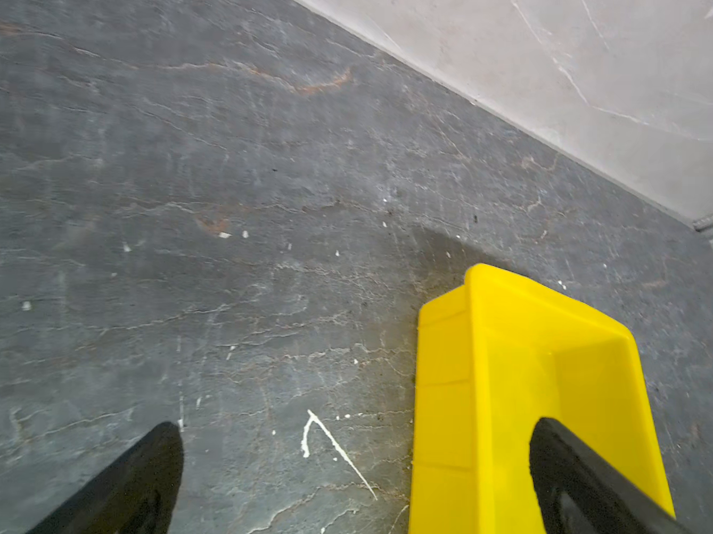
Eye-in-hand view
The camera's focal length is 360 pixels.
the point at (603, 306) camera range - 0.435 metres
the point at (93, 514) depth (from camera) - 0.068 metres
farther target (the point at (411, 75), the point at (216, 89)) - the point at (411, 75)
